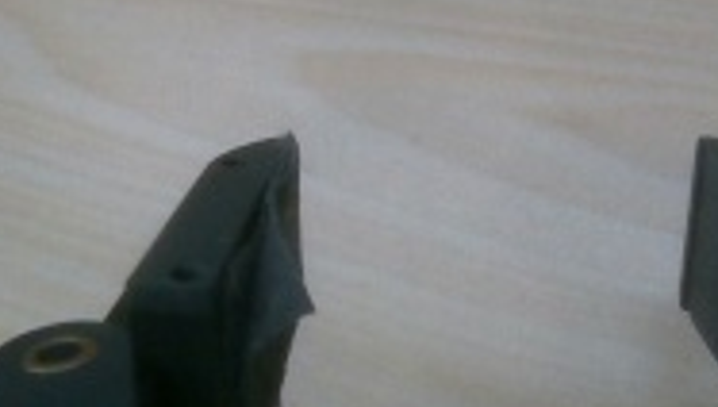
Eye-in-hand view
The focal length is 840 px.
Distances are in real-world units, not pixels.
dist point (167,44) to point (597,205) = 9.5 cm
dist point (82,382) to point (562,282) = 9.1 cm
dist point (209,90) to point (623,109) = 8.2 cm
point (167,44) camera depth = 17.7 cm
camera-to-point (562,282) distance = 13.9 cm
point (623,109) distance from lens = 14.4 cm
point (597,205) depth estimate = 14.1 cm
